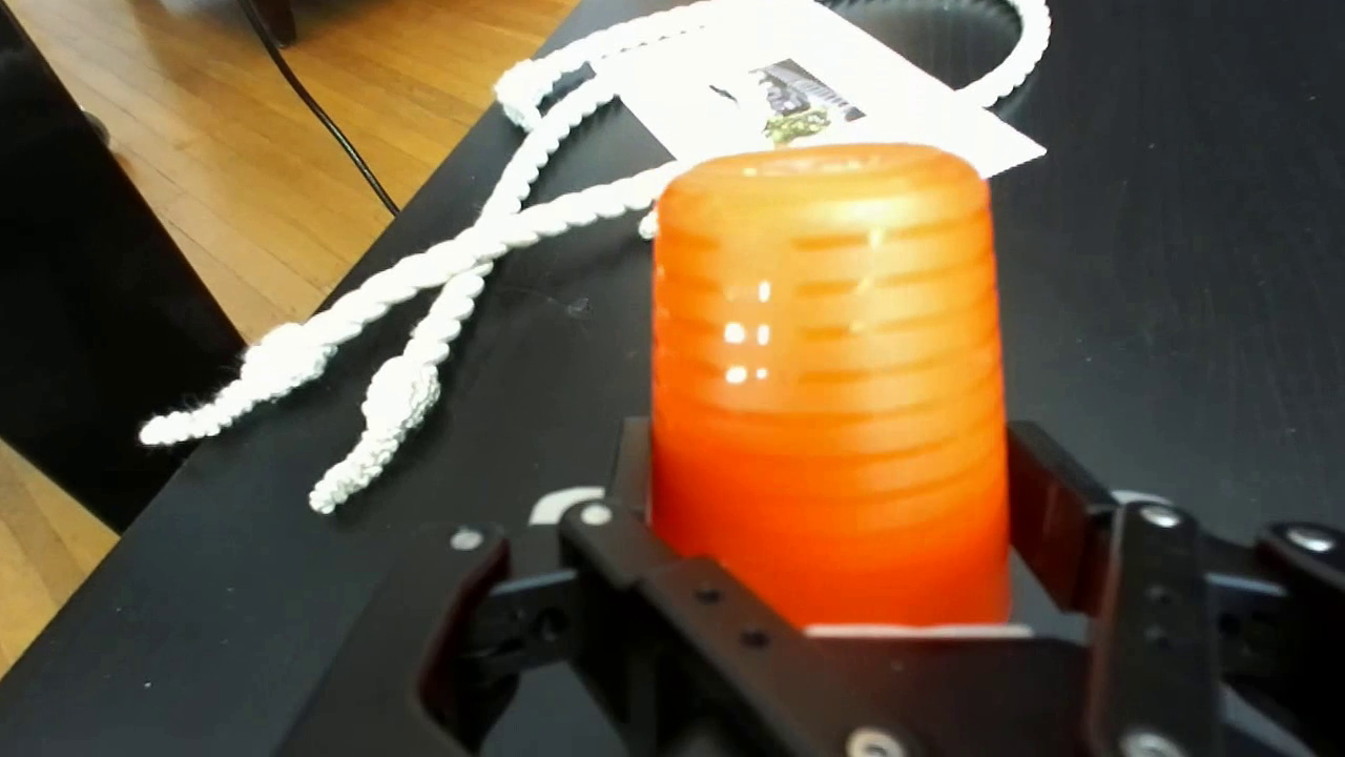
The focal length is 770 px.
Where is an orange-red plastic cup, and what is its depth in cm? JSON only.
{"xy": [828, 432], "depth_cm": 12.8}
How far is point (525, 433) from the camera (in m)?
0.24
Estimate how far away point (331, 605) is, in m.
0.20
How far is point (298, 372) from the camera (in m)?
0.25
